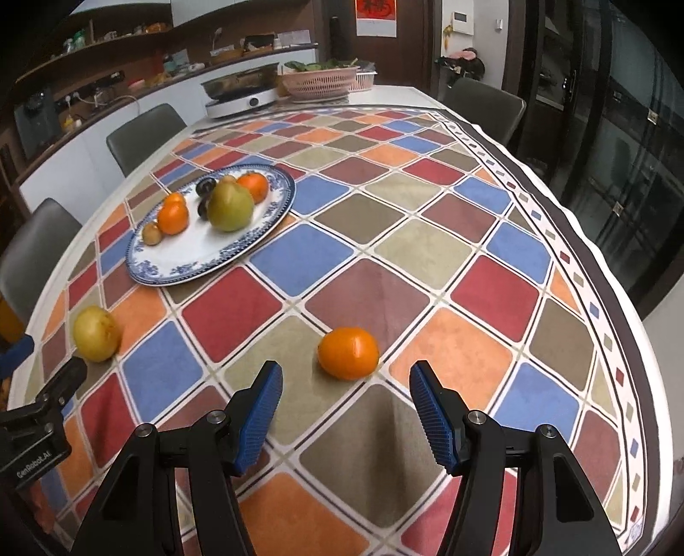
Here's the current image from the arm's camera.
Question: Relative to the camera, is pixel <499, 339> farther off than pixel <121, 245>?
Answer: no

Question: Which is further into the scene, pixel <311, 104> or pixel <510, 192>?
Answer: pixel <311, 104>

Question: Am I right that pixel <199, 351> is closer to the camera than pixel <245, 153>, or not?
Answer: yes

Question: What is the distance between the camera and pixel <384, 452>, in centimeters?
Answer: 12.8 cm

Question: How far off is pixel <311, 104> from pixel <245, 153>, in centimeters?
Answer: 39.1 cm

